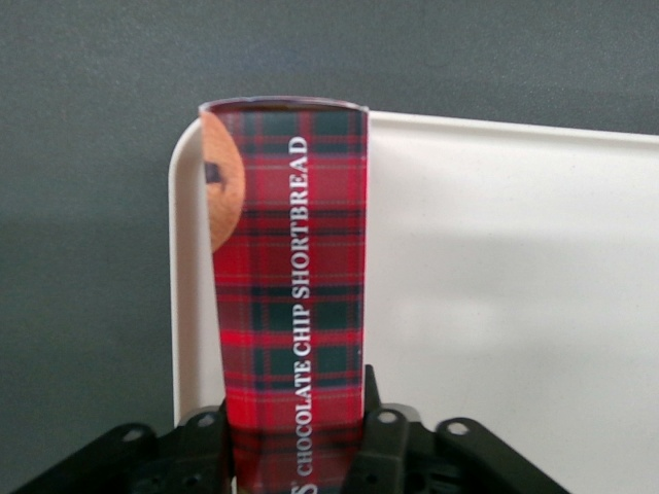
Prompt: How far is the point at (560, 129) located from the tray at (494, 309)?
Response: 3.7 inches

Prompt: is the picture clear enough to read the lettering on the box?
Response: yes, the picture is a little soft but the big white lettering is still readable.

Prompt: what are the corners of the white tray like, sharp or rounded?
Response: the corner you can see is rounded.

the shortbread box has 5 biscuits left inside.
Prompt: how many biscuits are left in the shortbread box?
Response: there are 5 biscuits left in it.

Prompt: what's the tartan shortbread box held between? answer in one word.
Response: jaws

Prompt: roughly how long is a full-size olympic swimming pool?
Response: 50 metres

